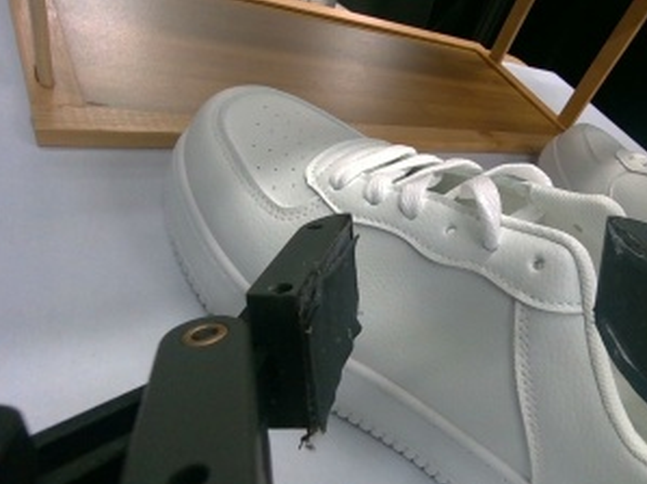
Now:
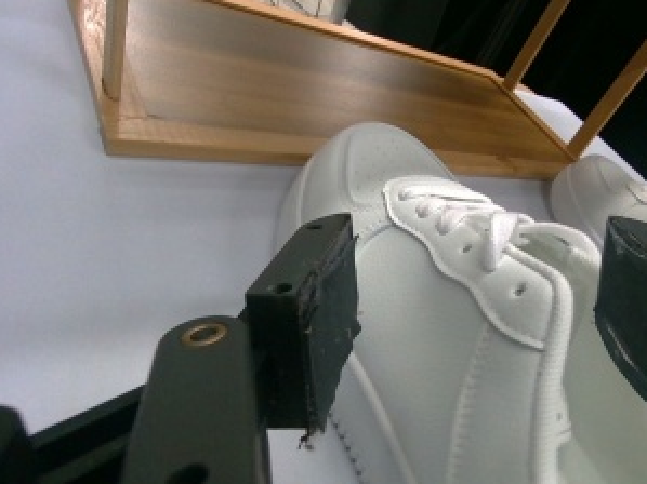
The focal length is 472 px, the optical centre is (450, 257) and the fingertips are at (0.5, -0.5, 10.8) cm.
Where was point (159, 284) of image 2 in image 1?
[92, 279]
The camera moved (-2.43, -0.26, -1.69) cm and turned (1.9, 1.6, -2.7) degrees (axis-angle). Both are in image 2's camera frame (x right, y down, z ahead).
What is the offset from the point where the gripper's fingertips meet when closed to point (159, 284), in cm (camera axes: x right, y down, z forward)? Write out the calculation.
In image 1: (92, 279)
Lens distortion: small
Corrected for the turn = (92, 279) rotated by (-1.9, -1.6, 2.7) degrees = (69, 278)
Shift in x = 69 − 159 = -90 px
Pixels from centre = 69 − 450 = -381 px
Depth = (focal length × move right − pixels from centre × move ahead) ÷ shift = (472 × (-2.43) − (-381) × (-1.69)) ÷ (-90) = (-1146.96 − 643.89) ÷ (-90) = -1790.85 ÷ (-90) = 19.9 cm
Right of the camera = (x − centre x) × depth ÷ focal length = (159 − 450) × 19.9 ÷ 472 = -12.3 cm
Down from the camera = (y − centre y) × depth ÷ focal length = (284 − 257) × 19.9 ÷ 472 = 1.1 cm
Offset = (right, down, depth) − fingertips = (-12.3, 1.1, 19.9) − (0.5, -0.5, 10.8) = (-12.8, 1.6, 9.1) cm
Between the fingers? no
